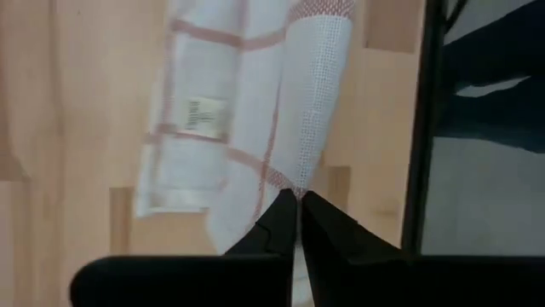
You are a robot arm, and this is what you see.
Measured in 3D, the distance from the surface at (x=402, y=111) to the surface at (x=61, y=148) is 252 millimeters.
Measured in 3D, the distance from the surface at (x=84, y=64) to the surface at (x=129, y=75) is 27 millimeters.
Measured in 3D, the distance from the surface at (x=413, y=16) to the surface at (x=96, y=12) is 233 millimeters.
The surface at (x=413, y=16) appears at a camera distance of 223 millimeters.
